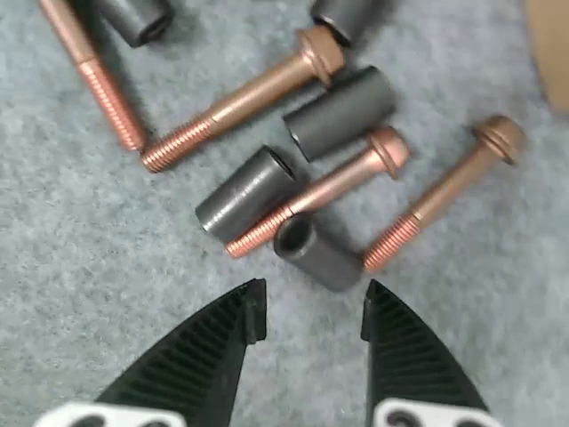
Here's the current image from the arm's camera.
Query: Camera distance of the short sleeve at (307, 252)?
Result: About 14.0 cm
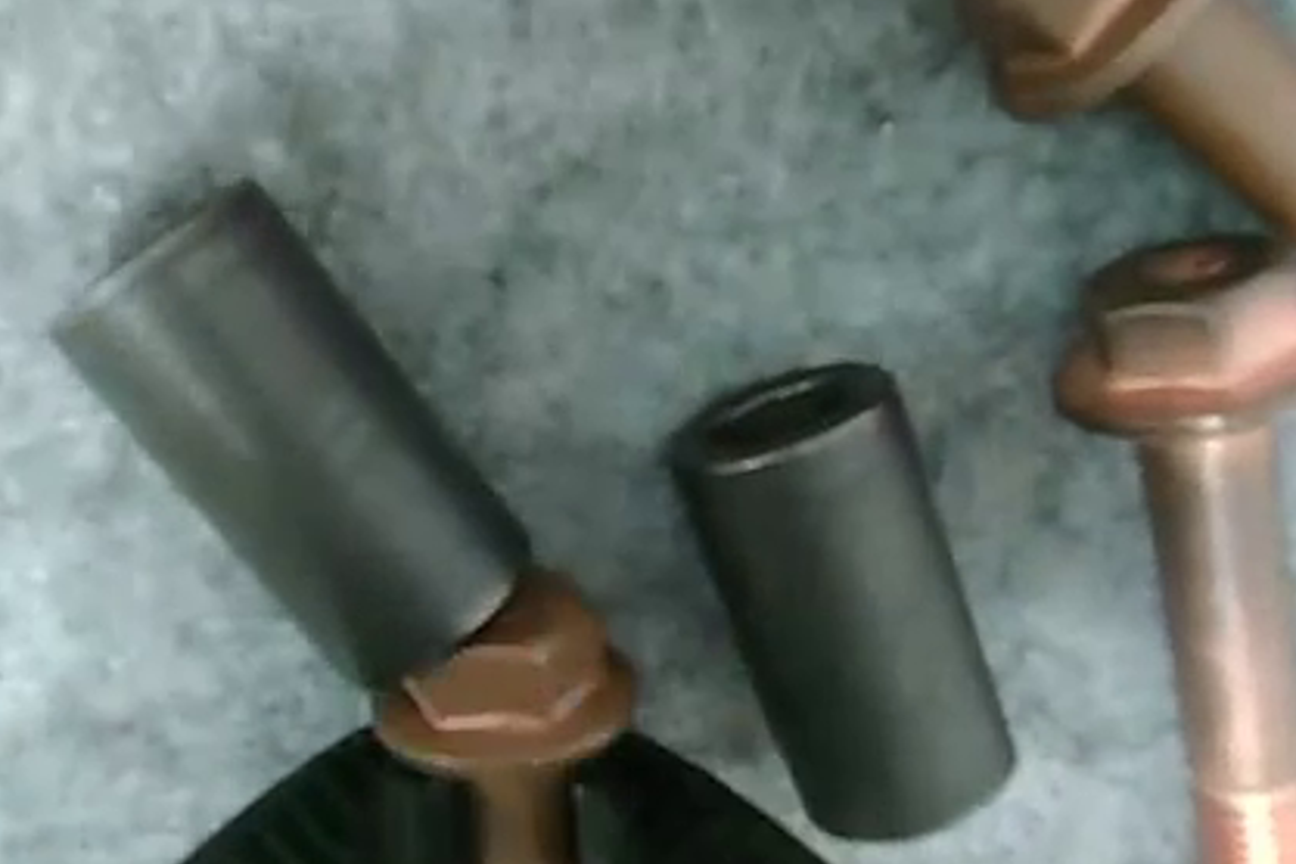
Query: Camera distance of the short dark sleeve at (837, 601)?
Result: About 10.3 cm
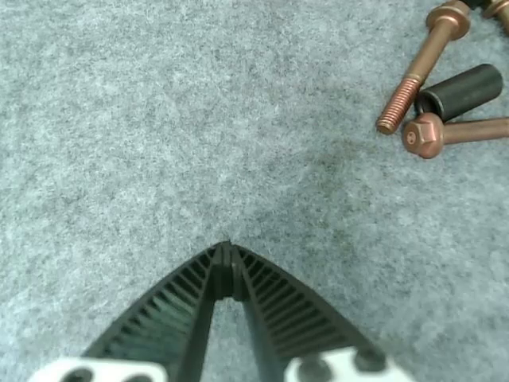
Query: Camera distance of the sleeve at (461, 89)?
Result: About 16.2 cm
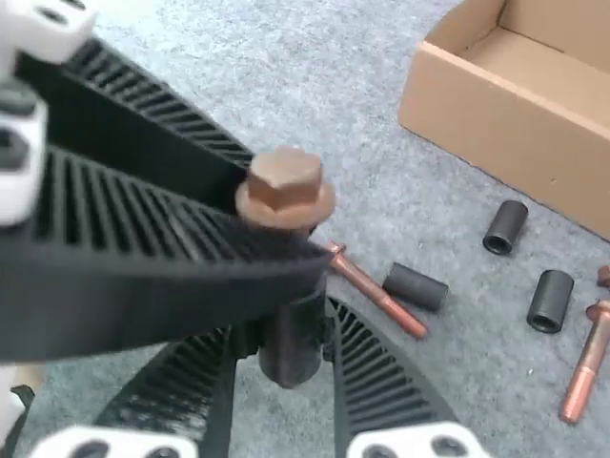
Query: Camera distance of the bolt at (284, 187)?
Result: About 7.4 cm
